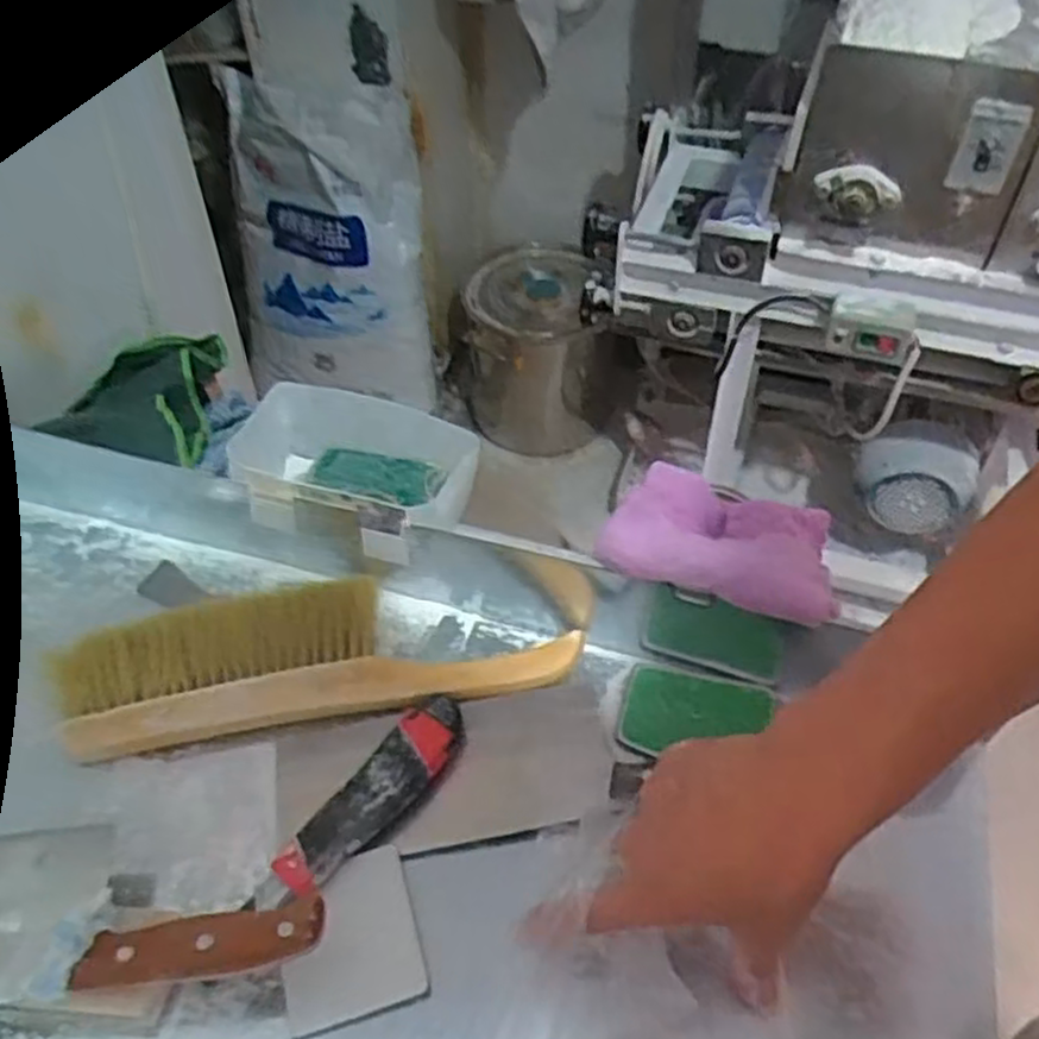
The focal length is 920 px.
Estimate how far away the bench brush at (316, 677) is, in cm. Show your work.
Opposite edges: (60, 721), (586, 633)
True size across the view ≈ 35.2 cm
Size in the image = sqrt((586 - 60)^2 + (721 - 633)^2) = 533 px
Depth = focal length * true size / size in the image = 920 * 35.2 / 533 = 60.8 cm
